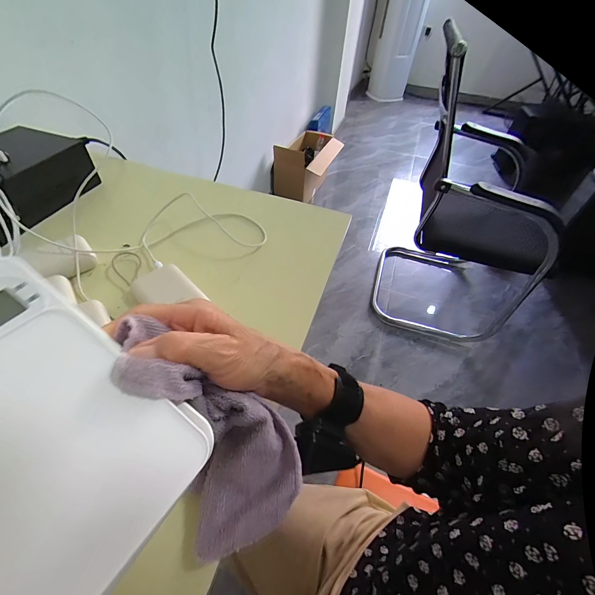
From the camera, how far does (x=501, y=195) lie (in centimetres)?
80.2

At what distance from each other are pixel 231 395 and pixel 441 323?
1.331 m

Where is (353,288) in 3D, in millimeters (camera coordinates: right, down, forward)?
(263, -40, 1435)

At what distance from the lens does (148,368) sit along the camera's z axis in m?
0.175

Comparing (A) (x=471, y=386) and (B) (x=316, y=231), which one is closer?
(B) (x=316, y=231)

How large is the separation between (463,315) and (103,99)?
1677 mm

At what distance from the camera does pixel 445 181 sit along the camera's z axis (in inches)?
33.91

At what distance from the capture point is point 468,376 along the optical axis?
1181 mm

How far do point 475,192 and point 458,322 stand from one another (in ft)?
2.365

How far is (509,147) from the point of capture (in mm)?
1173

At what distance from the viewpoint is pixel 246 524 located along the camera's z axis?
8.96 inches

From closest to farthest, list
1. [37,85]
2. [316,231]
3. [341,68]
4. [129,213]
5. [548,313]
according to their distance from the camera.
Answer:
[129,213], [316,231], [37,85], [548,313], [341,68]

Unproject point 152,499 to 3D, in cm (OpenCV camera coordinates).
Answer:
(-7.4, 10.3, 15.7)

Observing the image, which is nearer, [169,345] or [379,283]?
[169,345]

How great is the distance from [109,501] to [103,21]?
1.328 metres

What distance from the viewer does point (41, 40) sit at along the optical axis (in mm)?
960

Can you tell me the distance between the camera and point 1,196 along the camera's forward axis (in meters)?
0.398

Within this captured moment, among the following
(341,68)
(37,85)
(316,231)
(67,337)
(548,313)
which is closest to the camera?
(67,337)

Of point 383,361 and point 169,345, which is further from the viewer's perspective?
point 383,361

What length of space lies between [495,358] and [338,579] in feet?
3.768

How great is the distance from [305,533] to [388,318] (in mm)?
978

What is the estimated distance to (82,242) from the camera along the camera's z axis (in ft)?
1.404

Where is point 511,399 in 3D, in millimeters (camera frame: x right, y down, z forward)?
(781, 373, 1117)
